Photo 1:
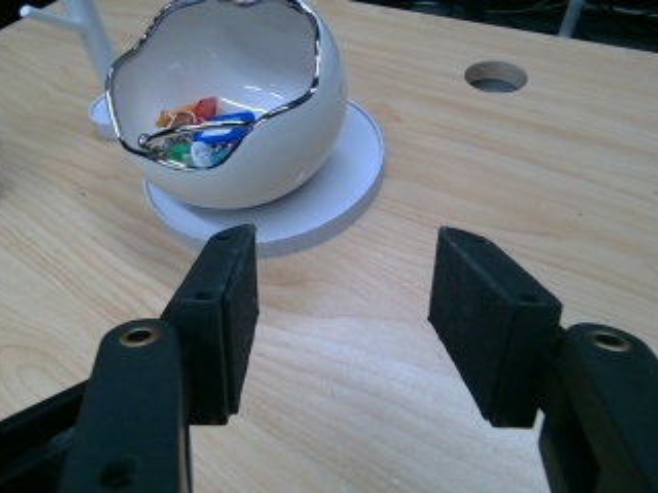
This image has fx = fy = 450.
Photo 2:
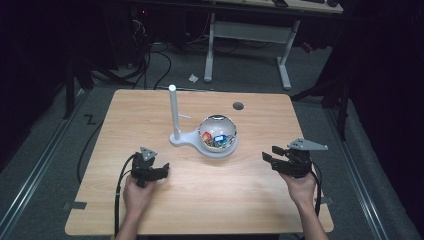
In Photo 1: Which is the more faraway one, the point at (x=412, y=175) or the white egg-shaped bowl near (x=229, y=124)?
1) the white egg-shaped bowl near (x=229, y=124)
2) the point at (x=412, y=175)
2) the point at (x=412, y=175)
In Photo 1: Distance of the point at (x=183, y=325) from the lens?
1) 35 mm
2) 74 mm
2) 74 mm
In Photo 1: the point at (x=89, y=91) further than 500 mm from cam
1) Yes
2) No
2) No
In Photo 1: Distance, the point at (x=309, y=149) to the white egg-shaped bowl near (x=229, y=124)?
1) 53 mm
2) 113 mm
1) 53 mm
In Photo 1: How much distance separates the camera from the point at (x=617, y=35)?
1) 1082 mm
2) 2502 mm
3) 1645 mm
3) 1645 mm
